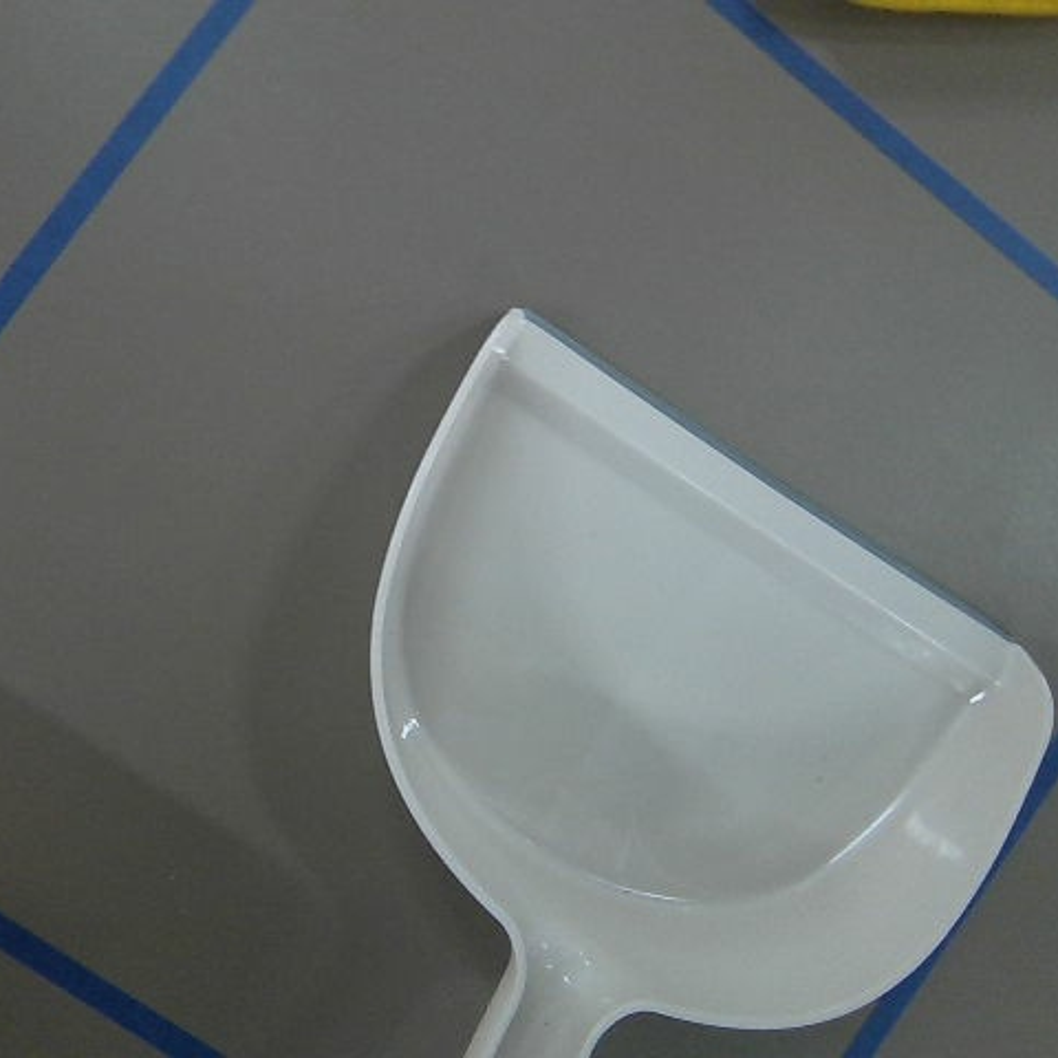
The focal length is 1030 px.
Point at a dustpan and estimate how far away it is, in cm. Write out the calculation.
Location: (719, 759)
Endpoints: (376, 601), (914, 967)
Span in the image = √((914 − 376)² + (967 − 601)²) = 651 px
Physical span ≈ 22.0 cm
Distance from the camera = focal length × physical span / span in the image = 1030 × 22.0 / 651 = 34.8 cm
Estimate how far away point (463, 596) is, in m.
0.350
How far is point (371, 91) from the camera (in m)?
0.342
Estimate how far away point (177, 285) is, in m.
0.337
